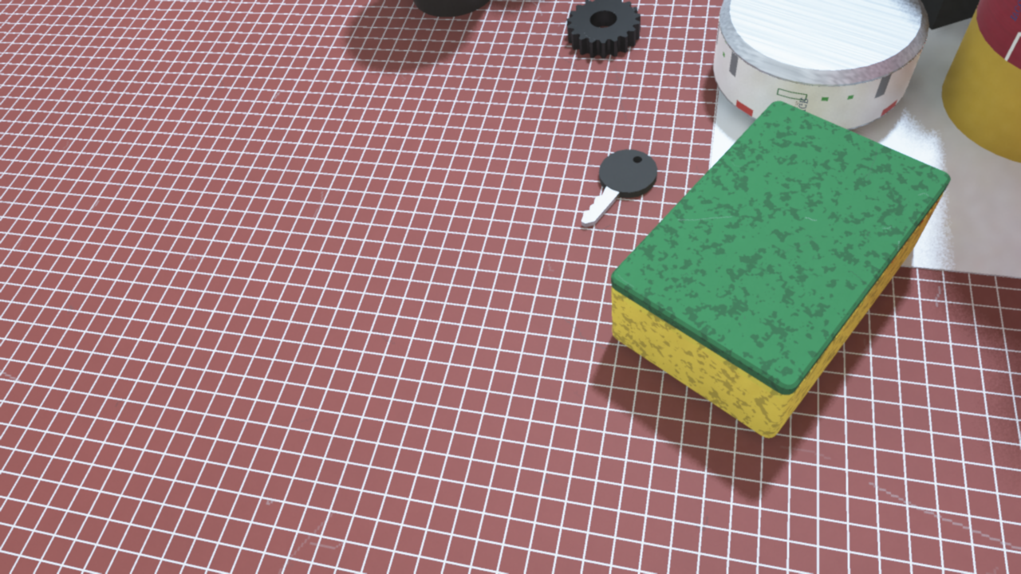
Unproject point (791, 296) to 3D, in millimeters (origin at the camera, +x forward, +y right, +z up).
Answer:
(238, 89, -3)

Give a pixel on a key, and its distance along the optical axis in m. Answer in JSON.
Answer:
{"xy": [621, 181], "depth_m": 0.322}

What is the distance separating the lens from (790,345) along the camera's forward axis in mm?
228

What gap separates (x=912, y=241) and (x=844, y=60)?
82 mm

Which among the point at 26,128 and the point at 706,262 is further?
the point at 26,128

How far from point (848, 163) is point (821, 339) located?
0.074 m

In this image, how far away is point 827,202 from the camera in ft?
0.841

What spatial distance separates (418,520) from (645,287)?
110 millimetres

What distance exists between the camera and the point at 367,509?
0.849 feet

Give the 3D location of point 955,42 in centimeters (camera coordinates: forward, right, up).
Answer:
(34.8, 20.7, 11.4)

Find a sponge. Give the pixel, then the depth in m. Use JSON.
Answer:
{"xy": [772, 261], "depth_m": 0.246}

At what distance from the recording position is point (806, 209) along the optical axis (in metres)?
0.256

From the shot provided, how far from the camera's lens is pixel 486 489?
0.257 m

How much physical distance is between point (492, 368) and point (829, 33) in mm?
197

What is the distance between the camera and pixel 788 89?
308mm

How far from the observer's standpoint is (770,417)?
0.787 feet

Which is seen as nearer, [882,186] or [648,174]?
[882,186]

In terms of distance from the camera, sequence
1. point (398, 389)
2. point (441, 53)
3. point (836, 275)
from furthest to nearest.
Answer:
point (441, 53) > point (398, 389) > point (836, 275)

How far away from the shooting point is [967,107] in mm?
310
